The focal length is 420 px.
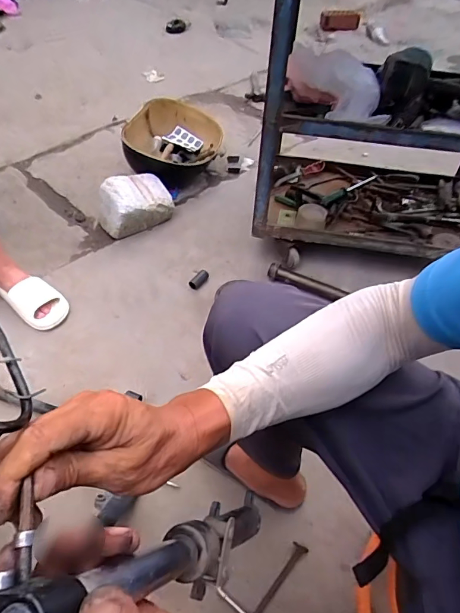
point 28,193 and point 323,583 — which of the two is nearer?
point 323,583

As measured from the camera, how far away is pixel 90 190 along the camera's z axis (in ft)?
4.927

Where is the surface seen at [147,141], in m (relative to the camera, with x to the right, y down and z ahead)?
(-0.292, -0.587, 1.492)

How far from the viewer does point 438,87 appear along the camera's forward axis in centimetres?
92.6

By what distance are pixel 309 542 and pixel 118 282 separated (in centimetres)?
79.9

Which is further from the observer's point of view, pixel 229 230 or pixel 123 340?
pixel 229 230

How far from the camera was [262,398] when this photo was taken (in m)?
0.354

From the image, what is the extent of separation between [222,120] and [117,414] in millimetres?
1708

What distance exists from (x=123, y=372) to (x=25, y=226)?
72.3 cm

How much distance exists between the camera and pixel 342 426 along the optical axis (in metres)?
0.467

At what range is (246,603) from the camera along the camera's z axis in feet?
2.300

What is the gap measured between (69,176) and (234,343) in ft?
4.517

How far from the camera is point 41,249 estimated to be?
131.5 centimetres

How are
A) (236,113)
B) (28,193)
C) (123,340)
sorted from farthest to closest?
(236,113) > (28,193) > (123,340)

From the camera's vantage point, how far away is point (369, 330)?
38.4 cm

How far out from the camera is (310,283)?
3.756 feet

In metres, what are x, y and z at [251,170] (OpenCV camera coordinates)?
(0.079, -0.513, 1.583)

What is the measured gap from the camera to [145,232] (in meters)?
1.315

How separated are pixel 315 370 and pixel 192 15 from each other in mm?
2677

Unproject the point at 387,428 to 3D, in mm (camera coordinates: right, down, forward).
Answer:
(176, 137, 472)

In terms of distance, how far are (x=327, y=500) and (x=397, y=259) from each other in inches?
27.73

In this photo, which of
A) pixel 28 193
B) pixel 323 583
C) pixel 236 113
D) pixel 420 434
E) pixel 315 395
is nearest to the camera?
pixel 315 395

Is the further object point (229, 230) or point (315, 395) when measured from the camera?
point (229, 230)
